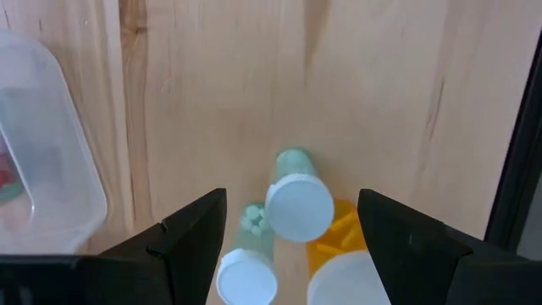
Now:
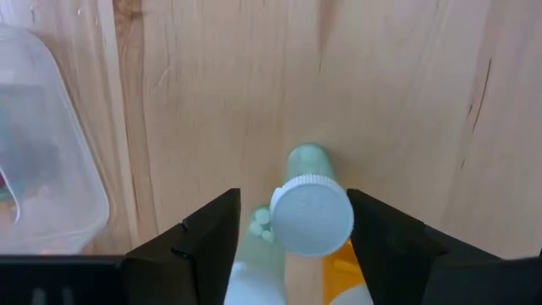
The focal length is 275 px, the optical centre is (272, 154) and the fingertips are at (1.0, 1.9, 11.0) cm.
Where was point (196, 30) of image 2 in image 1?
[197, 45]
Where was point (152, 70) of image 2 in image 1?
[154, 80]
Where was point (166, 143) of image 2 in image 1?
[164, 146]
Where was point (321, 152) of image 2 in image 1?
[305, 156]
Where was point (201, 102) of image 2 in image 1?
[199, 110]
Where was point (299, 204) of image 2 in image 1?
[291, 198]
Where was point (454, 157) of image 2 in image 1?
[416, 159]
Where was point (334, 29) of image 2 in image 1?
[319, 47]
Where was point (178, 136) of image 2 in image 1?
[176, 140]
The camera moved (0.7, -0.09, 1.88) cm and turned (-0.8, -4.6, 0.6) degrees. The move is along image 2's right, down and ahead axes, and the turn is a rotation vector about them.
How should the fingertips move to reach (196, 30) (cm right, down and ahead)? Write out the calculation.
In image 1: (197, 45)
Lens distortion: small
Without the rotation = (197, 45) rotated by (0.8, 4.6, -0.6) degrees = (219, 43)
Shift in x = 219 - 196 = 23 px
Pixels from centre = 219 - 272 = -53 px
Depth = (focal length × move right - pixels from centre × move ahead) / shift = (275 × 0.7 - (-53) × 1.88) / 23 = (192.5 - (-99.64)) / 23 = 292.14 / 23 = 12.7 cm
Right of the camera = (x - centre x) × depth / focal length = (196 - 272) × 12.7 / 275 = -3.5 cm
Down from the camera = (y - centre y) × depth / focal length = (30 - 154) × 12.7 / 275 = -5.7 cm
Offset = (right, down, depth) - fingertips = (-3.5, -5.7, 12.7) - (1.0, 1.9, 11.0) = (-4.5, -7.6, 1.7) cm
Would closing now pinch that exact spot? no
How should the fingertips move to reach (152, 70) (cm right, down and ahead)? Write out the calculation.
In image 1: (154, 80)
Lens distortion: small
Without the rotation = (154, 80) rotated by (0.8, 4.6, -0.6) degrees = (178, 79)
Shift in x = 178 - 152 = 26 px
Pixels from centre = 178 - 272 = -94 px
Depth = (focal length × move right - pixels from centre × move ahead) / shift = (275 × 0.7 - (-94) × 1.88) / 26 = (192.5 - (-176.72)) / 26 = 369.22 / 26 = 14.2 cm
Right of the camera = (x - centre x) × depth / focal length = (152 - 272) × 14.2 / 275 = -6.2 cm
Down from the camera = (y - centre y) × depth / focal length = (70 - 154) × 14.2 / 275 = -4.3 cm
Offset = (right, down, depth) - fingertips = (-6.2, -4.3, 14.2) - (1.0, 1.9, 11.0) = (-7.2, -6.2, 3.2) cm
Would closing now pinch that exact spot? no
